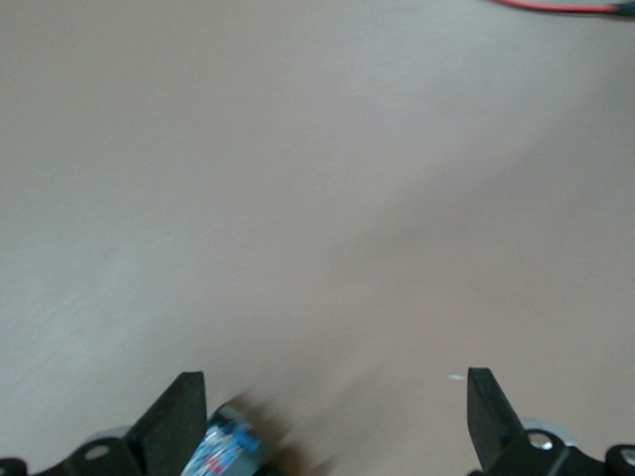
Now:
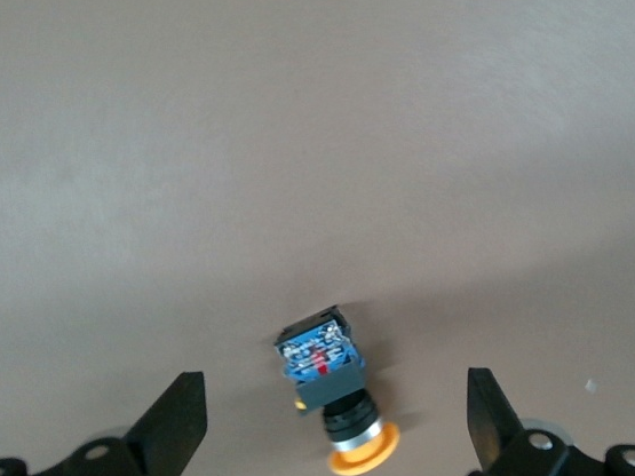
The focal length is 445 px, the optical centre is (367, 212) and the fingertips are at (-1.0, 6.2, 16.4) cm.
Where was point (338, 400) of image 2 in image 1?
out of view
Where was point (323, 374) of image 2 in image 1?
[219, 474]
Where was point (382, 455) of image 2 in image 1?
out of view
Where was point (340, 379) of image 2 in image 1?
[235, 471]
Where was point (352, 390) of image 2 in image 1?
[251, 474]
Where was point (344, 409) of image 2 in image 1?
out of view
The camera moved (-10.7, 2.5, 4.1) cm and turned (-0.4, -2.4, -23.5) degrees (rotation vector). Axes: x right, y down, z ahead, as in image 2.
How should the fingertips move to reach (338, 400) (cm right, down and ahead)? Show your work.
In image 1: out of view, so can't triangulate
Depth by eye ≈ 22.6 cm
Right of the camera = (x - centre x) × depth / focal length = (338 - 367) × 22.6 / 445 = -1.5 cm
Down from the camera = (y - centre y) × depth / focal length = (400 - 212) × 22.6 / 445 = 9.5 cm
From the fingertips = (right, down, depth) - fingertips = (-1.5, 9.5, 22.6) - (-1.0, 6.2, 16.4) = (-0.5, 3.3, 6.2) cm
Between the fingers? no
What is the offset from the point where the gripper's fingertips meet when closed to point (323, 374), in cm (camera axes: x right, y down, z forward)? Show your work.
In image 1: (219, 474)
Lens distortion: small
Without the rotation = (219, 474) rotated by (0.4, 2.4, 23.5) degrees = (150, 390)
Shift in x = 150 - 323 = -173 px
Pixels from centre = 150 - 367 = -217 px
Depth = (focal length × move right - pixels from centre × move ahead) / shift = (445 × (-10.7) - (-217) × 4.1) / (-173) = (-4761.5 - (-889.7)) / (-173) = -3871.8 / (-173) = 22.4 cm
Right of the camera = (x - centre x) × depth / focal length = (323 - 367) × 22.4 / 445 = -2.2 cm
Down from the camera = (y - centre y) × depth / focal length = (374 - 212) × 22.4 / 445 = 8.2 cm
From the fingertips = (right, down, depth) - fingertips = (-2.2, 8.2, 22.4) - (-1.0, 6.2, 16.4) = (-1.2, 2.0, 6.0) cm
Between the fingers? no
